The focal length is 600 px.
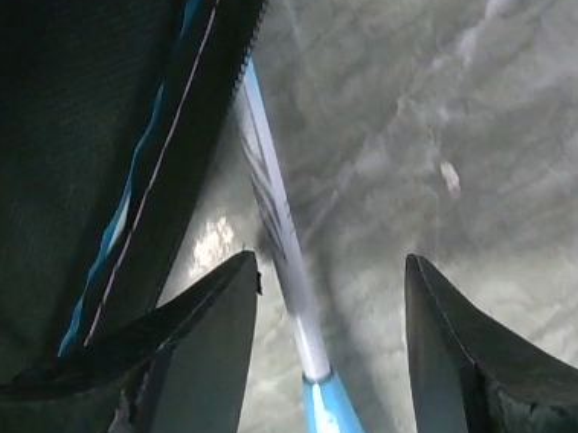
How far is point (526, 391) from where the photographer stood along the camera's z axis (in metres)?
0.067

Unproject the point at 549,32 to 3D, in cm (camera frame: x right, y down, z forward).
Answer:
(5.8, -4.1, 12.7)

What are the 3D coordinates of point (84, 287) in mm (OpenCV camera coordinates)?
(-49, 17, 151)

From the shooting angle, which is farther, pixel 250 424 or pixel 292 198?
pixel 250 424

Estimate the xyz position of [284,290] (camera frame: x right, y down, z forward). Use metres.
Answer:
(-0.001, 0.019, 0.155)

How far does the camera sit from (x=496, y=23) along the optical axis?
0.127 meters

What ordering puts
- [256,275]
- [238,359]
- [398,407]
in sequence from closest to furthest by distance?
[238,359] → [256,275] → [398,407]

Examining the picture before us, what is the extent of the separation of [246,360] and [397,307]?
0.048 meters

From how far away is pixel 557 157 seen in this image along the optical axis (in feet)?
0.456

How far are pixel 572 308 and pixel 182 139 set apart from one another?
11.1cm

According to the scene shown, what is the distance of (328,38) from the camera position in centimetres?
13.4

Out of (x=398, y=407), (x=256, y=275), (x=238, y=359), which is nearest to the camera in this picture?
(x=238, y=359)

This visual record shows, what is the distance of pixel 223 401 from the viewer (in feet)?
0.367

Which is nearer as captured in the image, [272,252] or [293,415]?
[272,252]

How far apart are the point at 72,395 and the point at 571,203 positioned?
123 mm

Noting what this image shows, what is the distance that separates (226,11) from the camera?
126 millimetres

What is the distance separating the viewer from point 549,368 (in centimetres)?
7.7

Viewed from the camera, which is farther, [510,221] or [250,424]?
[250,424]

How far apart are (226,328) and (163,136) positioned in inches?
1.90

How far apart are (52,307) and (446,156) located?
101 millimetres

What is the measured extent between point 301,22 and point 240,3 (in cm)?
1.5

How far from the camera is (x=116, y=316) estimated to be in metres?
0.157

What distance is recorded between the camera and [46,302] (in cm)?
14.9
